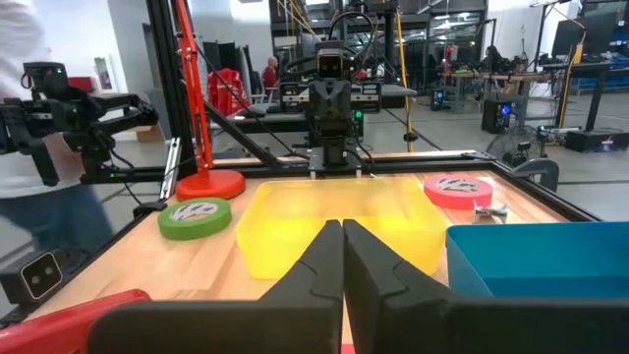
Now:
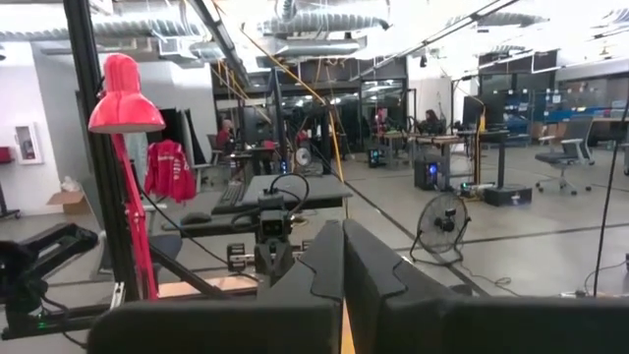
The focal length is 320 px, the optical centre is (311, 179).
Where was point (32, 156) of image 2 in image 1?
[110, 87]
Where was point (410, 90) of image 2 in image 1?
[488, 22]
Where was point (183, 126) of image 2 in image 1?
[241, 62]
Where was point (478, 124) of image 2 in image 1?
[572, 55]
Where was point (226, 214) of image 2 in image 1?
[280, 113]
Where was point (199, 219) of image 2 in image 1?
[253, 114]
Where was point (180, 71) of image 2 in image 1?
[239, 5]
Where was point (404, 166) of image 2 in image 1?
[471, 110]
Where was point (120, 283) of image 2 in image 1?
[176, 139]
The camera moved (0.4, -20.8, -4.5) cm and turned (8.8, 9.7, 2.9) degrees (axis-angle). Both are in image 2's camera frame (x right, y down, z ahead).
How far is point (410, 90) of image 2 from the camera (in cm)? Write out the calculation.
Same point in image 1: (488, 22)
Lens distortion: small
Corrected for the turn = (488, 22) rotated by (-8.8, -9.7, -2.9) degrees = (409, 81)
Parallax in y = 81 - 90 = -9 px, too small to triangulate
Depth ≈ 597.0 cm
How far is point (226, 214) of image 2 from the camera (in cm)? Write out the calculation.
Same point in image 1: (280, 113)
Lens distortion: small
Corrected for the turn = (280, 113) rotated by (-8.8, -9.7, -2.9) degrees = (223, 165)
Parallax in y = 165 - 214 = -49 px
Pixels from centre = 165 - 179 = -14 px
Depth = (focal length * move down - pixels from centre * move ahead) / parallax = (320 * (-20.8) - (-14) * (-4.5)) / (-49) = (-6656 - 63) / (-49) = -6719 / (-49) = 137.1 cm
